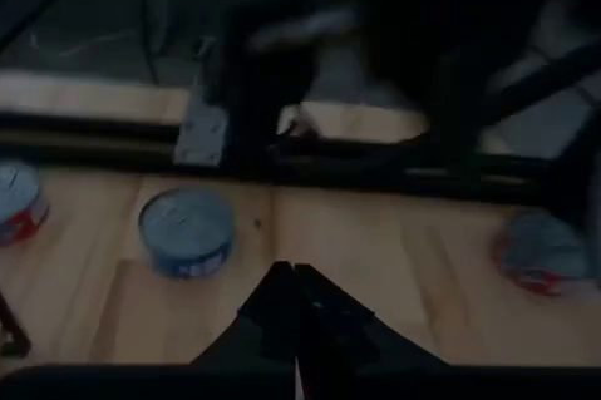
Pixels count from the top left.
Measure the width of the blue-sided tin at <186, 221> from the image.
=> 8.1 centimetres
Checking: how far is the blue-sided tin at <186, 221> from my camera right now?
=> 36.5 centimetres
